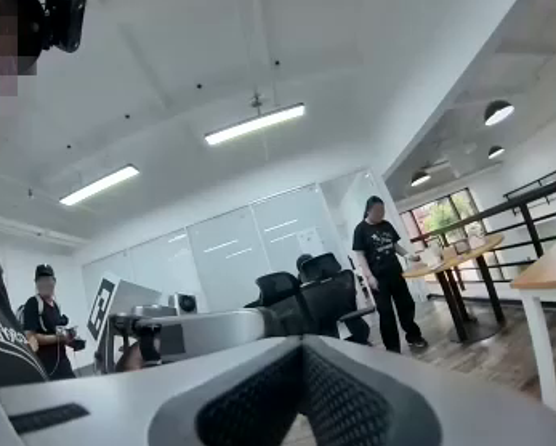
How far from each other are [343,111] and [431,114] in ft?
7.184

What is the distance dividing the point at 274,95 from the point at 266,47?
32.57 inches

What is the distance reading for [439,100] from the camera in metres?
2.186

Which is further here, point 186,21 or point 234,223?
point 234,223

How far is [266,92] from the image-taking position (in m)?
3.594

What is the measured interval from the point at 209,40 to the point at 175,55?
47.2 cm

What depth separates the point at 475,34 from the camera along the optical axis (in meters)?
1.400

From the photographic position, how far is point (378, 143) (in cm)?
395.1

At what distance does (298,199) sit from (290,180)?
0.382 meters

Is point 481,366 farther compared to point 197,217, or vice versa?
point 197,217

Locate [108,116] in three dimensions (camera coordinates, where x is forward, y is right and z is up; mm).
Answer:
(3106, -2572, 1574)

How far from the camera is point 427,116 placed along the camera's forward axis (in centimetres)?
249.8

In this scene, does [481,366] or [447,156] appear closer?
[481,366]

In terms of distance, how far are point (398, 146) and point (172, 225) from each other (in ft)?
13.123

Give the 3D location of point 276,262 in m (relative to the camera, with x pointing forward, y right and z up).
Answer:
(3.907, -0.029, -0.639)

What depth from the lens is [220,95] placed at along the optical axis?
3393 mm

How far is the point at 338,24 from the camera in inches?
110.44

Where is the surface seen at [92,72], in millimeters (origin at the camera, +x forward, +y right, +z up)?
(2405, -2398, 1873)

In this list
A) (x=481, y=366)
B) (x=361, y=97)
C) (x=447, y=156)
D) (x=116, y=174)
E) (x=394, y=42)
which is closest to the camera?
(x=481, y=366)

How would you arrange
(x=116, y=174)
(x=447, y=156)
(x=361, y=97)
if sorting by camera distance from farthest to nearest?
1. (x=447, y=156)
2. (x=361, y=97)
3. (x=116, y=174)

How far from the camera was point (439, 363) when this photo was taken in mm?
1703

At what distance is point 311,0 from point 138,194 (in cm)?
424.0

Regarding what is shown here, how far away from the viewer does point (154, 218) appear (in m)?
4.213
